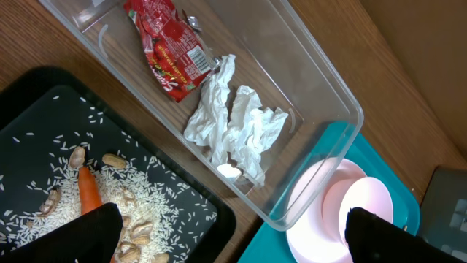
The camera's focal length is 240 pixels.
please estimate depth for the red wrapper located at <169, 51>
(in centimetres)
~28.1 cm.
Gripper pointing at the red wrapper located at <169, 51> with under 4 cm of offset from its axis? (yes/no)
No.
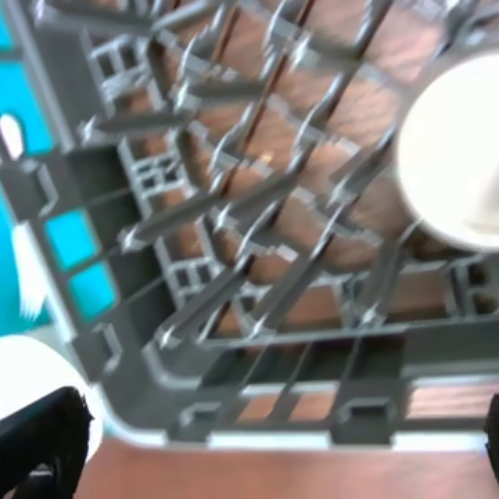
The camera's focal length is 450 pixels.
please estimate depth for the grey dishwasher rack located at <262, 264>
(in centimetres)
~28.7 cm.
